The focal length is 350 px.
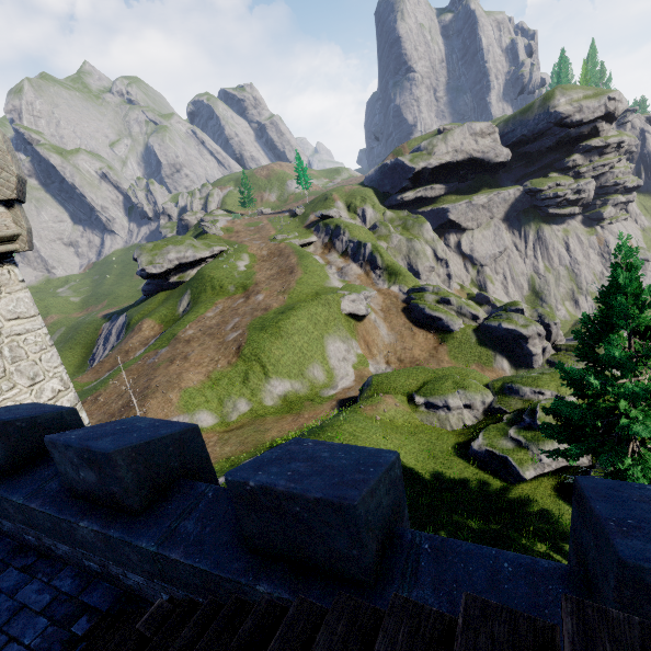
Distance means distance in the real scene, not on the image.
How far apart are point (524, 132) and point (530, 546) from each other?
73892mm

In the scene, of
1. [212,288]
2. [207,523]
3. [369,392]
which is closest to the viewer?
[207,523]

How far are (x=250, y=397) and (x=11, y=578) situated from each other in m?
25.3

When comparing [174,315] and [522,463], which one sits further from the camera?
[174,315]

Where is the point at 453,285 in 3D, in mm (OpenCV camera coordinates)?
(21511, -6758, 58428)

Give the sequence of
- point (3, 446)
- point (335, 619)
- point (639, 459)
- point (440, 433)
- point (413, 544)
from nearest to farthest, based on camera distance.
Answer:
point (335, 619), point (413, 544), point (3, 446), point (639, 459), point (440, 433)

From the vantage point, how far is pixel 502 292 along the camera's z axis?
6489cm

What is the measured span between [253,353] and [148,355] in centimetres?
1262

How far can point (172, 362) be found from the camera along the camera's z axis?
3347cm

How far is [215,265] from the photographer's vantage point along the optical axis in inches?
1937

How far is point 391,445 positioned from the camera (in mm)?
20194

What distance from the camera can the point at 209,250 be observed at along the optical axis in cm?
5598

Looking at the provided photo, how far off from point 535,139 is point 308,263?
53.3m

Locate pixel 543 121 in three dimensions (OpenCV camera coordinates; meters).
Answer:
(39.72, -37.35, 62.49)

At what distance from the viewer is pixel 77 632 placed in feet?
14.1

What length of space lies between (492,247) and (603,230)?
2342cm

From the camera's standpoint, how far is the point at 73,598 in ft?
15.4

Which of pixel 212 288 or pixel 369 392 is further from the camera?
pixel 212 288

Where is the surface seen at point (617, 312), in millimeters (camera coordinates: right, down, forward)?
(9315, -405, 10925)

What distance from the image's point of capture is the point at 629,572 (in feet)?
6.62

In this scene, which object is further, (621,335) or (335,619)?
(621,335)

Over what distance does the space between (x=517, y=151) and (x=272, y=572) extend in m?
83.9

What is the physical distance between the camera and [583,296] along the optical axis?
210 feet
